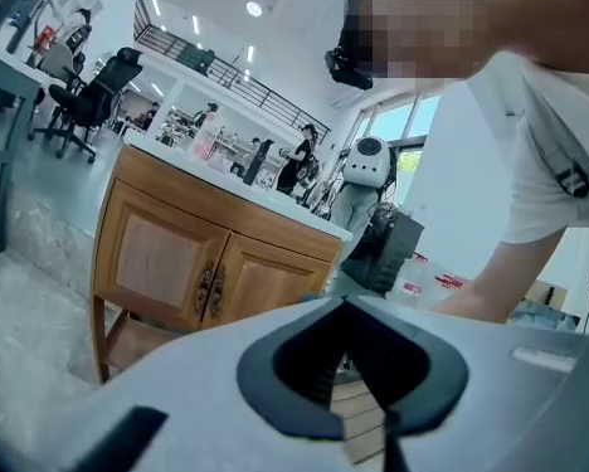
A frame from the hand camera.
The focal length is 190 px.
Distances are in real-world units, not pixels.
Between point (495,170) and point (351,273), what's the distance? 7.3ft.
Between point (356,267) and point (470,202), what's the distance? 5.4ft.
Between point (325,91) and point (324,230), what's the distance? 24.3ft.
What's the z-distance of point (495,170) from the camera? 4.5ft.
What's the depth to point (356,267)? 6.9ft.
